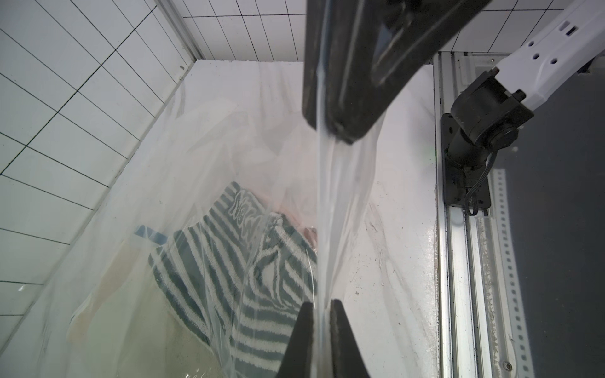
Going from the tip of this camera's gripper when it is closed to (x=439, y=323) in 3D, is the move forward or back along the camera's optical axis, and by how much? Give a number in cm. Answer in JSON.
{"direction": "forward", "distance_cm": 20.4}

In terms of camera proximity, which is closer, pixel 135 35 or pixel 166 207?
pixel 166 207

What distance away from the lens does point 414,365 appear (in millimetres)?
283

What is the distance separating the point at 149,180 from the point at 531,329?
704 millimetres

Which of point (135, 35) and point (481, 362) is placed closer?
point (481, 362)

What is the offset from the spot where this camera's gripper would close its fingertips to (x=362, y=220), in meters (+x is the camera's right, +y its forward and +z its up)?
(0.089, 0.278, -0.002)

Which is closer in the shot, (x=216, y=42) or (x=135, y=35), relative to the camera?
(x=135, y=35)

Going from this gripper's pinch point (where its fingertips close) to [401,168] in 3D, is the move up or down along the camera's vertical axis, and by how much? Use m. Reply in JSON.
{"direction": "up", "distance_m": 0.088}

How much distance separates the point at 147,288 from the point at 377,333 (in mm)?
374

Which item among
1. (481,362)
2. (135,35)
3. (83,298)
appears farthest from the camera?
(135,35)

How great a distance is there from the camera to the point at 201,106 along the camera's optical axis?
54.7cm

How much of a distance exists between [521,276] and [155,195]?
660 mm

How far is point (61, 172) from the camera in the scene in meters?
0.440

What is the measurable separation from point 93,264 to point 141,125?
0.343 meters

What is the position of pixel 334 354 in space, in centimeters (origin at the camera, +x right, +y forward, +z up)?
(0.7, 6.6, -4.8)

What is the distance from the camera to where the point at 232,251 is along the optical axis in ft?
1.178

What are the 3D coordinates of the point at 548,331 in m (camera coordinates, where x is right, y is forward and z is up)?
(0.316, 0.281, -0.178)

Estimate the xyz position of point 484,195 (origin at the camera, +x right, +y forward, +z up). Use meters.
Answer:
(0.290, 0.356, -0.010)

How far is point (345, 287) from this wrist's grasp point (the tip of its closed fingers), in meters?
0.260

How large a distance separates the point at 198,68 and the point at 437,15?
2.384 feet

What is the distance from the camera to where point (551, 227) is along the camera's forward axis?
0.333m

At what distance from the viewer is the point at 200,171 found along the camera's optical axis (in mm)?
455

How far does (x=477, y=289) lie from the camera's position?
311mm

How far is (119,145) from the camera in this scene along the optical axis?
1.723 ft

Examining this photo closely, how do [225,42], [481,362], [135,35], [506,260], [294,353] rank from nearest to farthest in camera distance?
[294,353]
[481,362]
[506,260]
[135,35]
[225,42]

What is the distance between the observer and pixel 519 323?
0.289 m

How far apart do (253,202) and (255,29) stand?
479mm
